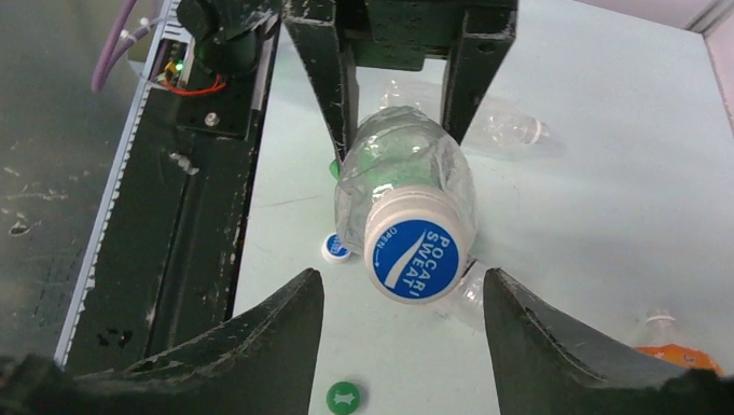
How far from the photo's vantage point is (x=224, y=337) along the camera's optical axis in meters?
0.092

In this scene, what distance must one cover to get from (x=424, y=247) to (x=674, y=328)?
52.5 cm

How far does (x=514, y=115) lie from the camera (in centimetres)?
58.0

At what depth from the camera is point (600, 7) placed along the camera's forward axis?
2.578 ft

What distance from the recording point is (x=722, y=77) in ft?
2.454

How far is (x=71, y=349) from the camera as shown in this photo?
404mm

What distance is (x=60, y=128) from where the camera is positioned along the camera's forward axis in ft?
1.590

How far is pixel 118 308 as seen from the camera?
1.390 ft

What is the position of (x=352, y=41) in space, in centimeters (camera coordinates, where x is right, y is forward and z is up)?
(-0.7, 23.9, 8.4)

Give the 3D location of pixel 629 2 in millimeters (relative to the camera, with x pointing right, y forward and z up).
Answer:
(457, 776, 356)

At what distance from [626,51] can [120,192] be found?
741mm

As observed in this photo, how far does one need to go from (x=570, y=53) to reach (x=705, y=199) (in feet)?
0.953

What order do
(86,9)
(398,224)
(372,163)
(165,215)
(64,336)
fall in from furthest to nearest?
(86,9)
(165,215)
(64,336)
(372,163)
(398,224)

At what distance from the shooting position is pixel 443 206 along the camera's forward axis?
13.1 cm

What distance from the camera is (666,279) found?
55.4 centimetres

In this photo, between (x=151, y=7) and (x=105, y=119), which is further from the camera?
(x=151, y=7)

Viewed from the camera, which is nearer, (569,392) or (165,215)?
(569,392)

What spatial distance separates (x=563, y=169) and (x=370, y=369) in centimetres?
35.9

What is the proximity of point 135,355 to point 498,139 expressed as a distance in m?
0.454

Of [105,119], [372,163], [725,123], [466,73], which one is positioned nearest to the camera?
[372,163]

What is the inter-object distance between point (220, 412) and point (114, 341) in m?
0.403

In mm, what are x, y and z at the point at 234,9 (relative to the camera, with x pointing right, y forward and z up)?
(-120, 439, 181)
